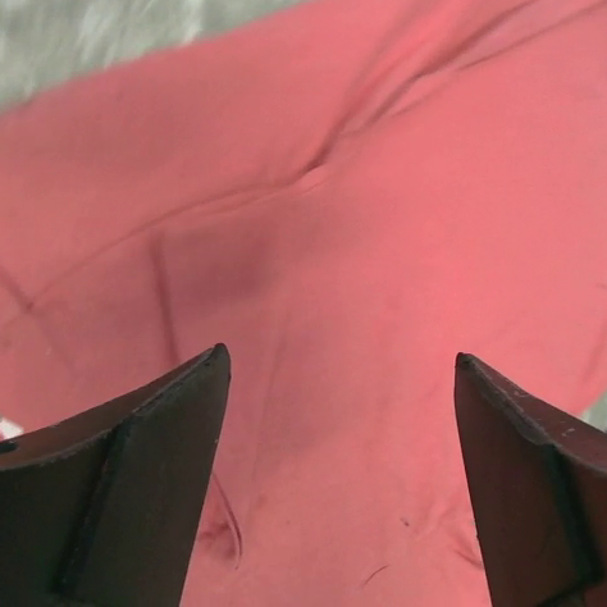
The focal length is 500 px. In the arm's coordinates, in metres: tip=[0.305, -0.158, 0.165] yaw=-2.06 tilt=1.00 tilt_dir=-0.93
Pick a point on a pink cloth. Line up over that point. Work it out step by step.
Pink cloth: pixel (360, 187)
Spot straight below the gripper: (204, 331)
Error right in the image ≈ 0.097 m
Error up in the image ≈ 0.088 m
Image right, in the arm's axes = (cos(yaw), sin(yaw)) = (cos(-2.06), sin(-2.06)) = (-0.470, -0.883)
Image up, in the arm's axes = (-sin(yaw), cos(yaw)) = (0.883, -0.470)
Move = error right × image right + error up × image up = 0.097 × (-0.470, -0.883) + 0.088 × (0.883, -0.470) = (0.032, -0.127) m
Target = tip + move = (0.305, -0.158) + (0.032, -0.127) = (0.337, -0.285) m
Distance to move = √(0.032² + (-0.127)²) = 0.131 m
Already lined up (within 0.02 m)? 0.131 ≥ 0.02, so no
